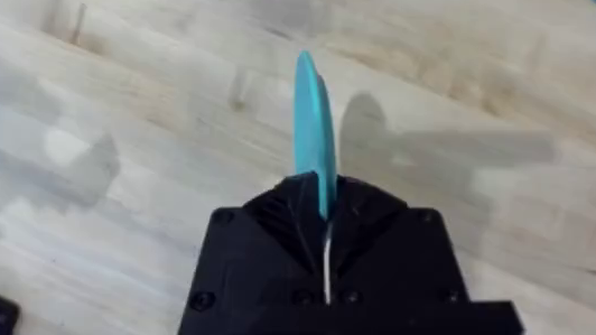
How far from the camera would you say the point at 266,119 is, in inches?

16.7 inches

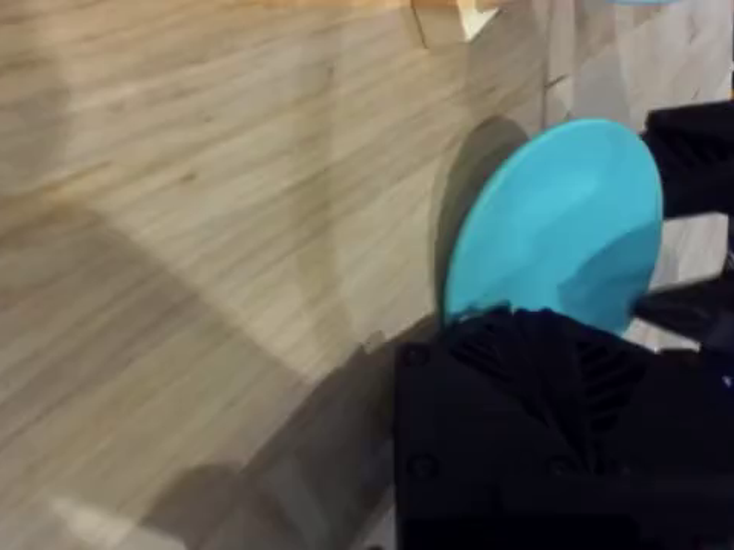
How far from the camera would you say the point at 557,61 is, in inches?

10.3 inches

